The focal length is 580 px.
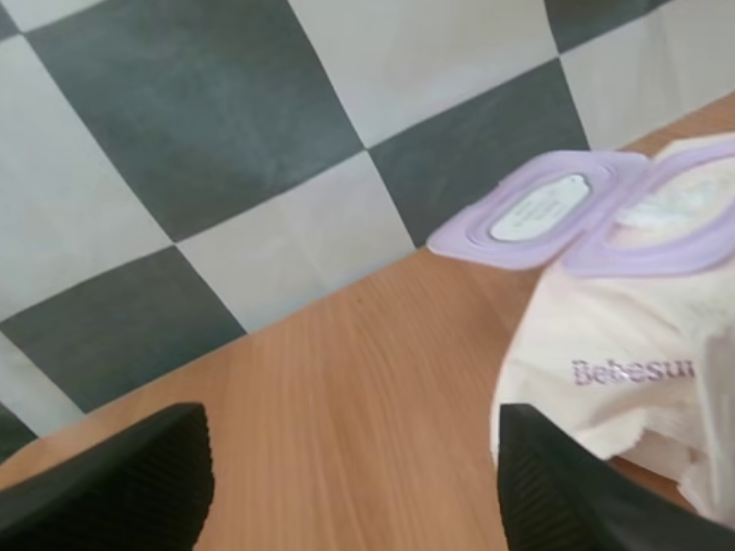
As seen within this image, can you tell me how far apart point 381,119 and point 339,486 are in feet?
0.806

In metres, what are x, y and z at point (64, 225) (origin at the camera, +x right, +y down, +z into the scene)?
(-0.205, -0.034, 0.410)

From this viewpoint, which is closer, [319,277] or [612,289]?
[612,289]

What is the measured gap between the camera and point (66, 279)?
0.429 m

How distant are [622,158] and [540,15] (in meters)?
0.159

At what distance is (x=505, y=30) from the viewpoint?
1.270 feet

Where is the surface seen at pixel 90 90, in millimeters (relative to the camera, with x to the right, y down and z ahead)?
(-171, -115, 370)

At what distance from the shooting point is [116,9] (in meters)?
0.352

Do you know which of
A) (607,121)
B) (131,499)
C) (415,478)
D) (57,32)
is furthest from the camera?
(607,121)

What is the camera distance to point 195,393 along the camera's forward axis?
1.390ft

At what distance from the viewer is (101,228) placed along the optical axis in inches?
16.30

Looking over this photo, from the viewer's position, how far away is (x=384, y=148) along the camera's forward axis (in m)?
0.415

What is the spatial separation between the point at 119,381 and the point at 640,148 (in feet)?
1.452

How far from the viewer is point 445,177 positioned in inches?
16.92

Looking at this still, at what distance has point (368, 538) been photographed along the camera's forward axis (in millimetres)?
255

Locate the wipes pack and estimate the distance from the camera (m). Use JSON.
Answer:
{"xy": [703, 350], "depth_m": 0.157}

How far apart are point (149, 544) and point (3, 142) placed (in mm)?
360
